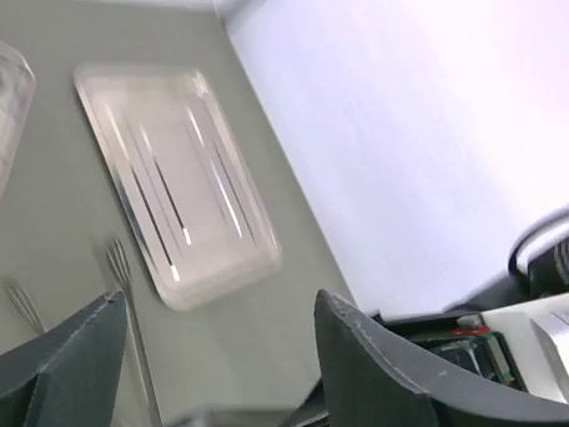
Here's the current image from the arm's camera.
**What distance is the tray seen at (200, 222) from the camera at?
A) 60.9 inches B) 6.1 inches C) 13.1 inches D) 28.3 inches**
D

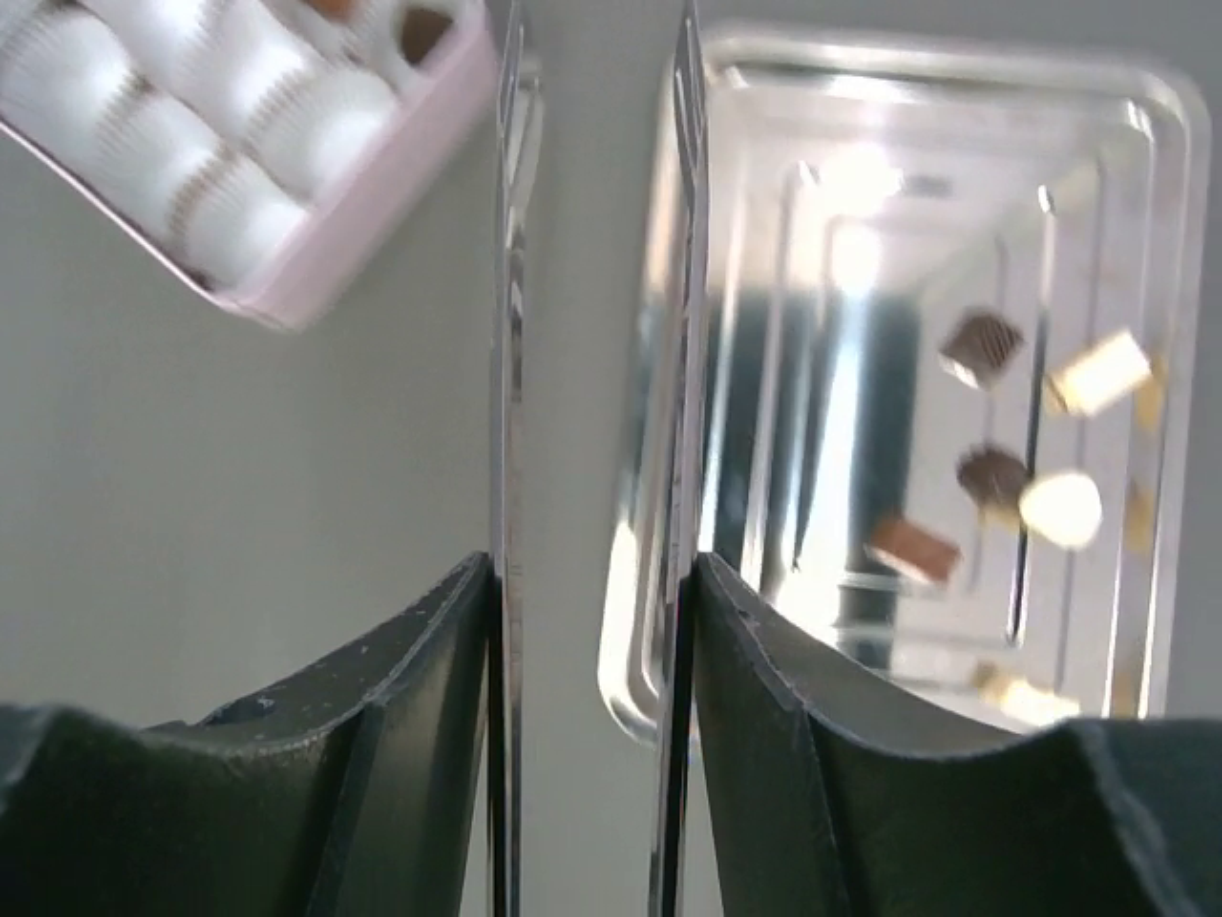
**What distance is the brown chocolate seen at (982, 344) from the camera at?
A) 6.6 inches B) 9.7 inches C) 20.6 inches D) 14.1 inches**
D

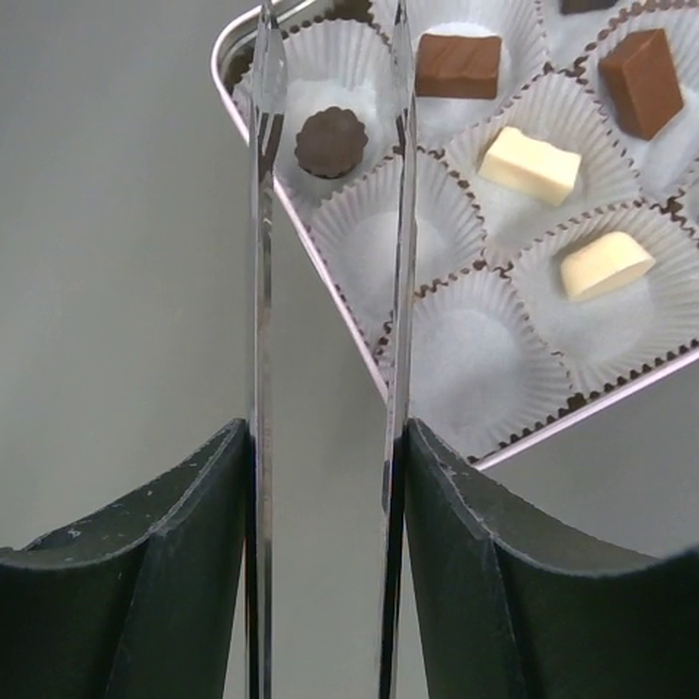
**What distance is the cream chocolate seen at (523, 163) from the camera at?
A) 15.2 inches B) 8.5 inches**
B

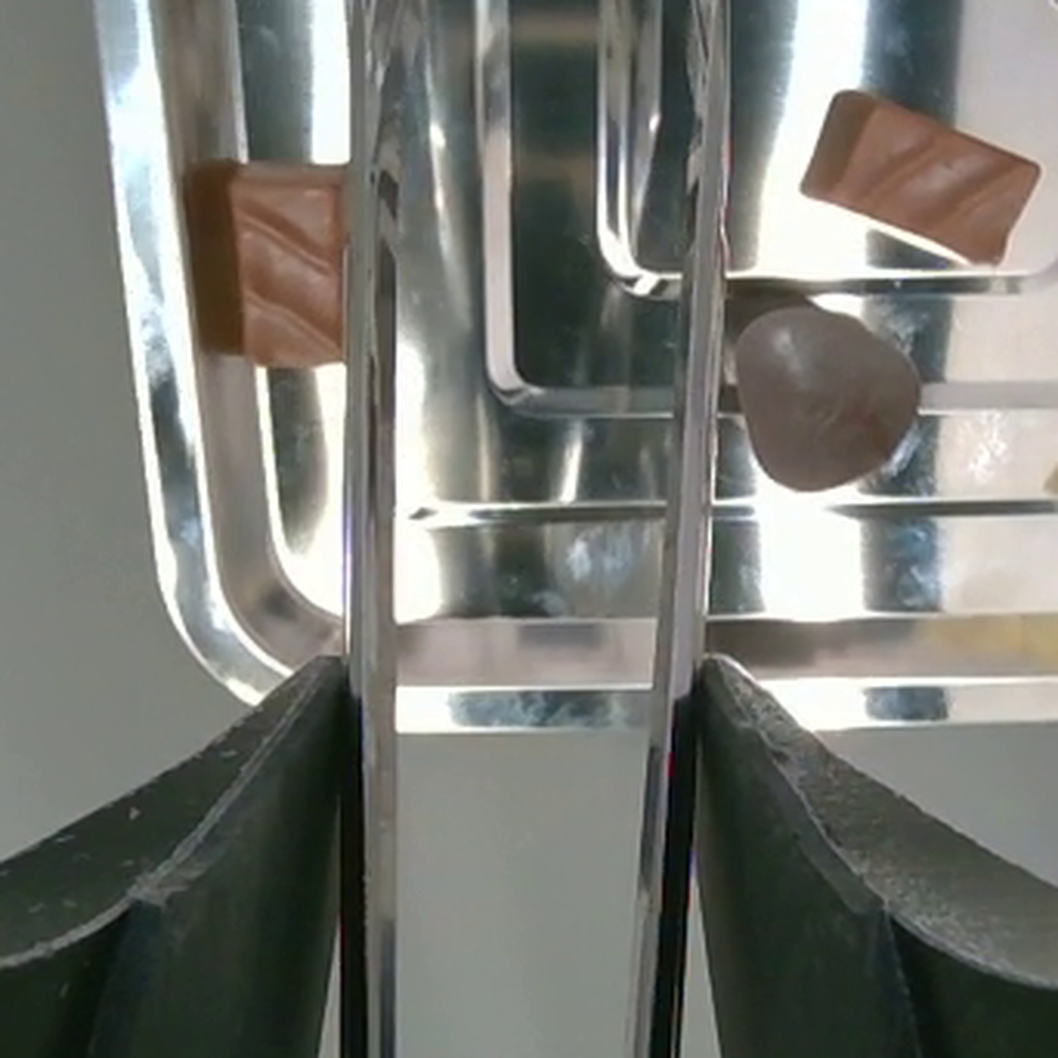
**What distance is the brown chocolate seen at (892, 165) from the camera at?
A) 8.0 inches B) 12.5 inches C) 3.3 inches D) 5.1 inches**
A

